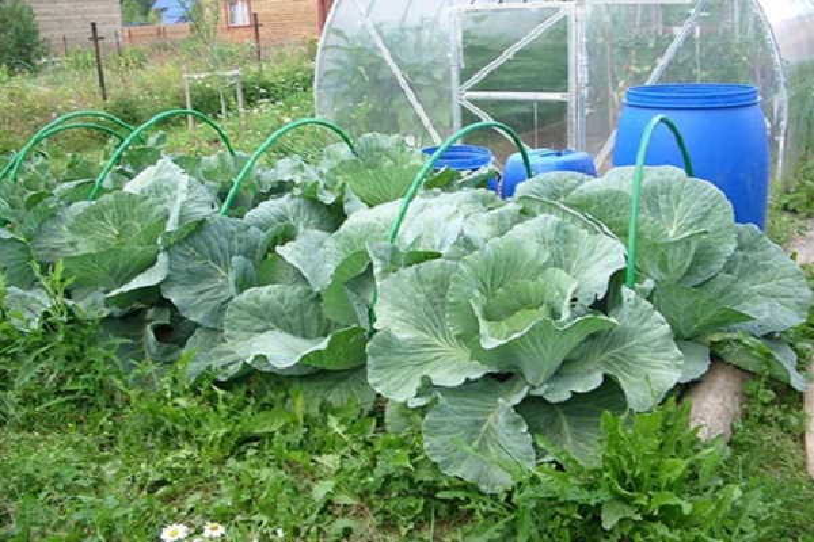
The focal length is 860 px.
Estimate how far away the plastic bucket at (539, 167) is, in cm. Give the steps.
Opposite edges: (501, 181), (593, 159)
Physical size ≈ 38.1 cm
Size in the image = √((593 − 501)² + (181 − 159)²) = 95 px
Distance = focal length × physical size / size in the image = 860 × 38.1 / 95 = 344.9 cm
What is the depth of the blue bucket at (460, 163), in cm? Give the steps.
Opposite edges: (421, 151), (497, 177)
Physical size ≈ 35.9 cm
Size in the image = √((497 − 421)² + (177 − 151)²) = 80 px
Distance = focal length × physical size / size in the image = 860 × 35.9 / 80 = 385.9 cm
